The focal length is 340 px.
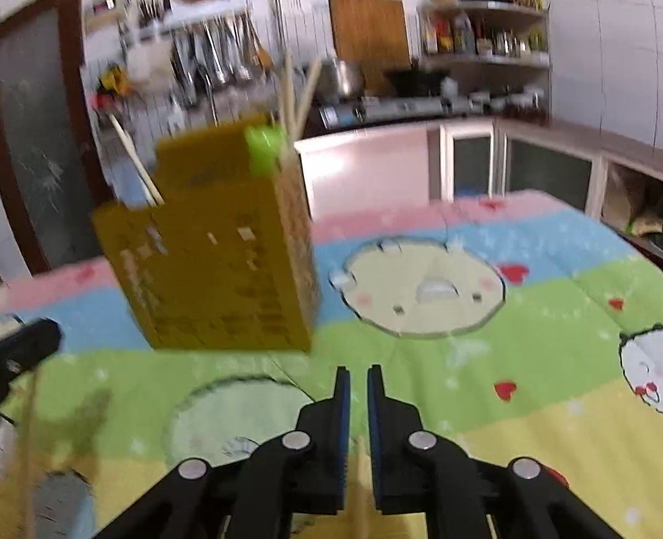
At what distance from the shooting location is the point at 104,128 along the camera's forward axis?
1.064 metres

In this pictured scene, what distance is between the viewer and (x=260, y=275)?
21.7 cm

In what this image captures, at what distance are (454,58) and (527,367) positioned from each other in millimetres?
1870

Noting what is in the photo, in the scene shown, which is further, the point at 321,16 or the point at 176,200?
the point at 321,16

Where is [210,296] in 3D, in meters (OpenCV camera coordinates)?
(-0.086, 0.018, 0.229)

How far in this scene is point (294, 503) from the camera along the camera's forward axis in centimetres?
6.0

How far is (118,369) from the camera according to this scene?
0.243 meters

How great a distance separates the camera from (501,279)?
26.5 cm

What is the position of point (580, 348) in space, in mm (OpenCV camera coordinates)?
(171, 53, 181)

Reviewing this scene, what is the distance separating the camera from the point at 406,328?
24.1cm

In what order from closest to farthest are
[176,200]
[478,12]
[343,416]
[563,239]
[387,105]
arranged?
[343,416], [176,200], [563,239], [387,105], [478,12]

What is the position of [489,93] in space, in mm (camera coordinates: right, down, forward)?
(911, -1062, 1649)

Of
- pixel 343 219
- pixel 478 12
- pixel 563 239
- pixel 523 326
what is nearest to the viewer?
pixel 523 326

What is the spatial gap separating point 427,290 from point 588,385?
0.151 m

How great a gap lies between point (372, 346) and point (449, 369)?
0.189ft

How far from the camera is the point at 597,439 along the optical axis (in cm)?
12.5

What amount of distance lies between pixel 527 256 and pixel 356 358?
19.7 cm

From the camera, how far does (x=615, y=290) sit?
0.214 metres

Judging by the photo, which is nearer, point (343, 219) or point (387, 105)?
point (343, 219)

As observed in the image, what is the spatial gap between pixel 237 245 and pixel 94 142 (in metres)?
1.550

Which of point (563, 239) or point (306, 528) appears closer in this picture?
point (306, 528)

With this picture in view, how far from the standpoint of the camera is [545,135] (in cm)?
107.0

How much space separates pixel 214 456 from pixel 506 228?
1.154 feet
